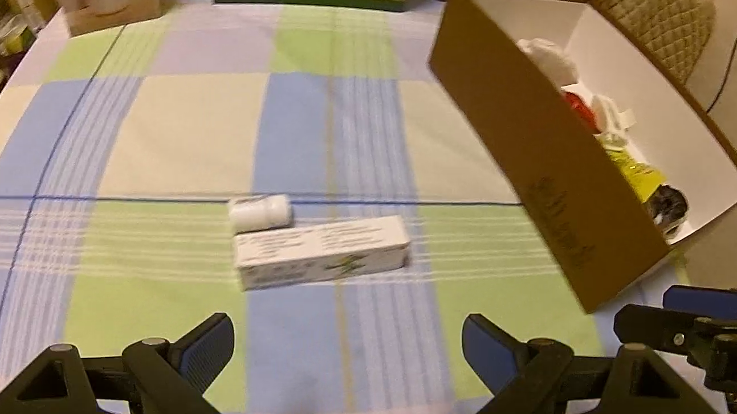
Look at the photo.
**Question:** Planning a pinch grasp: is the long white carton located at <322, 250> narrower than the 1.8cm finger gap? Yes or no?
**Answer:** no

**Question:** What would the long white carton located at <322, 250> measure tip to tip? Tell me briefly.
**Answer:** About 12.4cm.

**Question:** From where the camera stands, is the small white bottle located at <260, 212> or the checked tablecloth located at <188, 140> closer? Answer in a sentence.
**Answer:** Pretty sure it's the small white bottle.

**Question:** Camera-to-padded chair located at <662, 16> range? Tell me briefly.
**Answer:** 59.8cm.

**Question:** please estimate depth for the brown box located at <543, 163>
Answer in a sentence.
**Answer:** I'd say 33.9cm.

